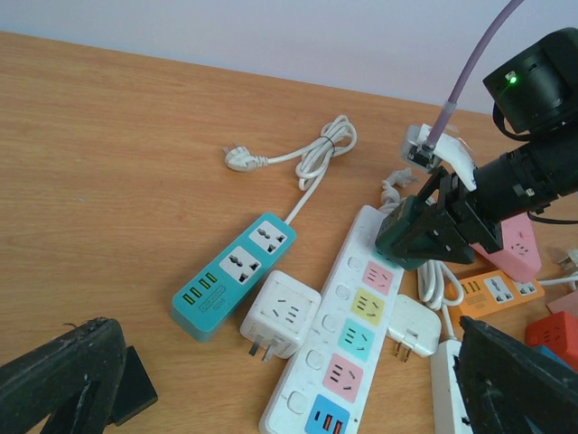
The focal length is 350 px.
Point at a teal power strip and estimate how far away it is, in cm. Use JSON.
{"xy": [205, 302], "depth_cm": 33.6}
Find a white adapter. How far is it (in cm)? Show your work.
Pixel: (277, 321)
Opposite edges: (264, 347), (300, 282)
Span in pixels = √((300 - 264)² + (347 - 282)²) = 74 px
Actual span ≈ 7.0 cm
Distance from the camera = focal length × actual span / span in pixels = 350 × 7.0 / 74 = 33.1 cm
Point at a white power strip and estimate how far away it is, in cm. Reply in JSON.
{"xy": [321, 391], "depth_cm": 31.9}
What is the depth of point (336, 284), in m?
0.390
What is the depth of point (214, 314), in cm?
33.2
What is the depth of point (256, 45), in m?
0.604
